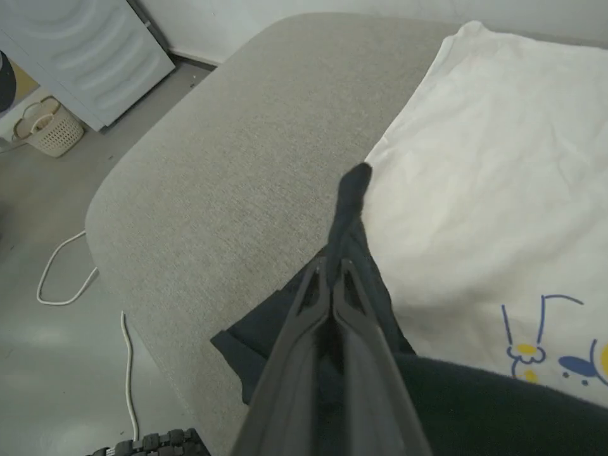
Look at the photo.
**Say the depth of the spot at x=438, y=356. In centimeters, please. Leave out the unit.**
17.3

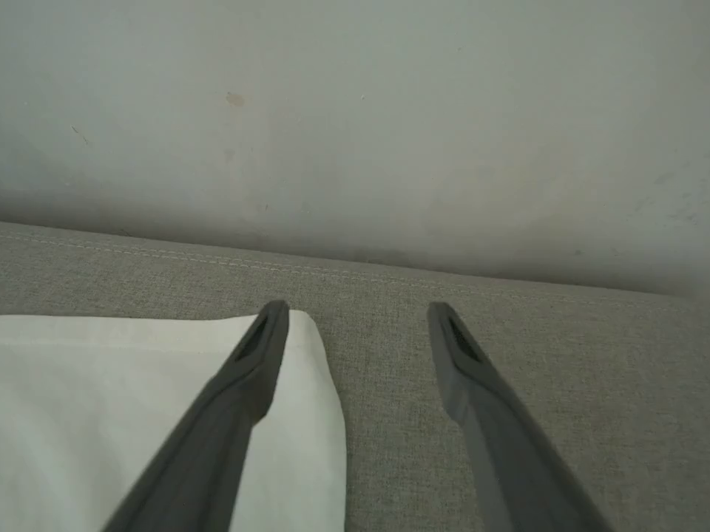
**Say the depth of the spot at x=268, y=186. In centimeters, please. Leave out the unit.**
26.9

